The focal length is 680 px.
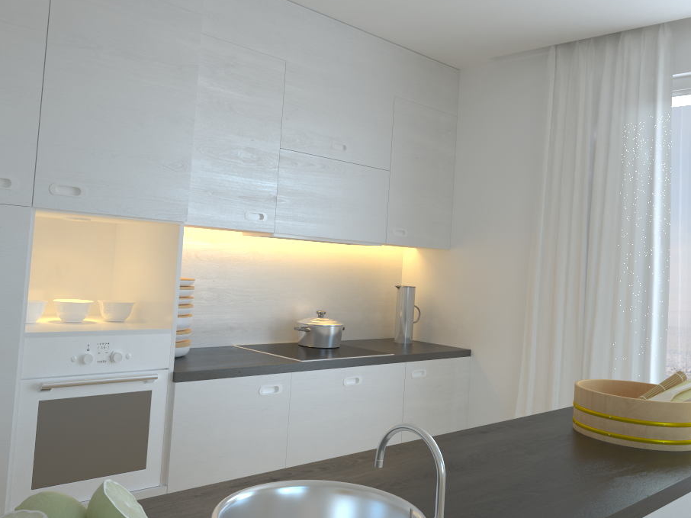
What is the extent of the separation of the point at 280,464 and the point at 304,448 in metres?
0.15

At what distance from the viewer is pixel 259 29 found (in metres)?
3.17

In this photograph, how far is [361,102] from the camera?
3.66 meters

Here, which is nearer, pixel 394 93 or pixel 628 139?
pixel 628 139

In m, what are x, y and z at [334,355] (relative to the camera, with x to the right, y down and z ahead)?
(-0.06, 0.49, 3.44)

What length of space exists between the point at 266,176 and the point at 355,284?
48.3 inches

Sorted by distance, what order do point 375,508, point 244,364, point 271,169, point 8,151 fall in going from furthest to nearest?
point 271,169
point 244,364
point 8,151
point 375,508

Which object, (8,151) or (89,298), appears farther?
(89,298)

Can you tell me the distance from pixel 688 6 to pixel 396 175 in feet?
5.51

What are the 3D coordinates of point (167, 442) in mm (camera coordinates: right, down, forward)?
(-708, 729, 2731)

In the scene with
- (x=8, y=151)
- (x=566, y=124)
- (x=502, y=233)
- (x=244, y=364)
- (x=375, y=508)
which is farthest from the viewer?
(x=502, y=233)

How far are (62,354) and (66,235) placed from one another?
73 centimetres

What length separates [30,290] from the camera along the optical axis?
2876mm

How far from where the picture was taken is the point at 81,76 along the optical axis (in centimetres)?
240

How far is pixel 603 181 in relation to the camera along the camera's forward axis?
3.47m

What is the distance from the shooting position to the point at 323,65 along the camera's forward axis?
3.46 m

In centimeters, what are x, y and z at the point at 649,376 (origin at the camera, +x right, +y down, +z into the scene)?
(146, 56, 325)

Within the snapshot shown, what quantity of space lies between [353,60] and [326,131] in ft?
1.47

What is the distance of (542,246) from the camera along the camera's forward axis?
3728 millimetres

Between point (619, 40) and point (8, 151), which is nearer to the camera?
point (8, 151)

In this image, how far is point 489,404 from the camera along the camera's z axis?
4000 mm

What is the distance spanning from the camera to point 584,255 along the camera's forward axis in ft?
11.6

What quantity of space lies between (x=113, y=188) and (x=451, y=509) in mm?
1737
